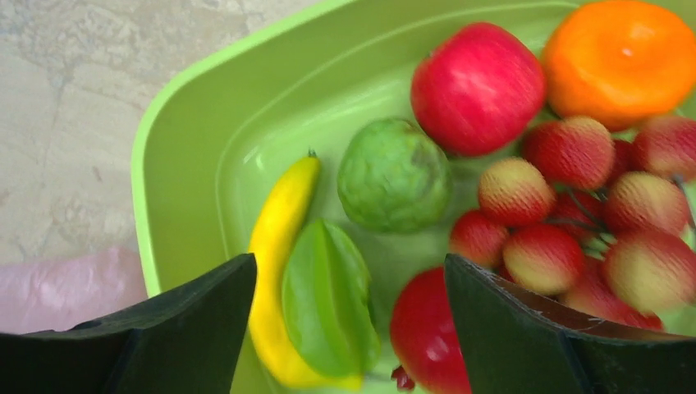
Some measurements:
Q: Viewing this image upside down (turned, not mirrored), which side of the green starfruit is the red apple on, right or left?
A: Left
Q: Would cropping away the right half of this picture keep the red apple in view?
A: No
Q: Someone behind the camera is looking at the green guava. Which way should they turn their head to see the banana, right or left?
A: Left
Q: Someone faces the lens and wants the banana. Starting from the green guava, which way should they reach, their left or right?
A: Right
